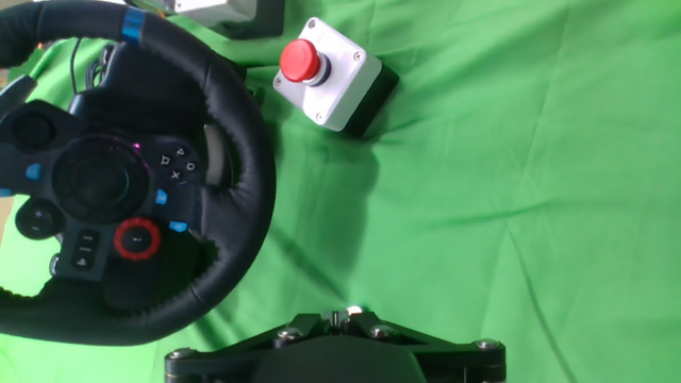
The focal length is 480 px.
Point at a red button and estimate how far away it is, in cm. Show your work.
Pixel: (299, 62)
Endpoints: (293, 42), (305, 80)
Size in the image = √((305 − 293)² + (80 − 42)²) = 40 px
Physical size ≈ 3.3 cm
Distance = focal length × physical size / size in the image = 480 × 3.3 / 40 = 39.6 cm
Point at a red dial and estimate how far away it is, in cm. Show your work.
Pixel: (138, 234)
Endpoints: (137, 217), (137, 260)
Size in the image = 260 − 217 = 43 px
Physical size ≈ 3.5 cm
Distance = focal length × physical size / size in the image = 480 × 3.5 / 43 = 39.1 cm
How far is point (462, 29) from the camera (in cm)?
41.6
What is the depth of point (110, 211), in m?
0.39
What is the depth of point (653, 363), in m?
0.33
